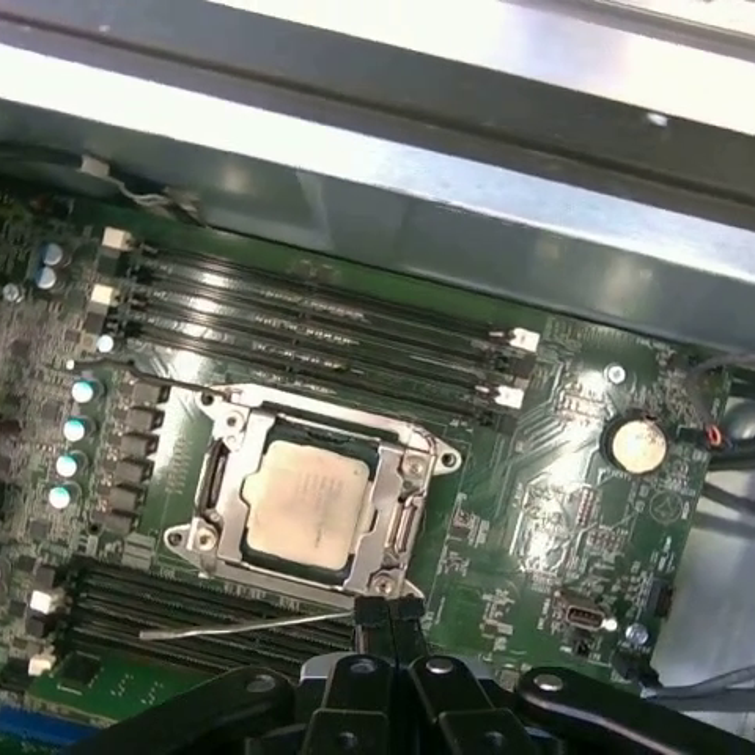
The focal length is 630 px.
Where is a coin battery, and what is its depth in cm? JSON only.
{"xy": [634, 445], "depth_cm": 22.8}
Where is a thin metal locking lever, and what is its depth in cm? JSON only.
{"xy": [243, 628], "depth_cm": 24.0}
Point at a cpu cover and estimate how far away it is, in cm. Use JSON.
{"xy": [316, 422], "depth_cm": 23.3}
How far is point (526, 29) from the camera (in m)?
0.252
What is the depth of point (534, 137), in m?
0.083
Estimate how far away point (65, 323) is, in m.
0.237
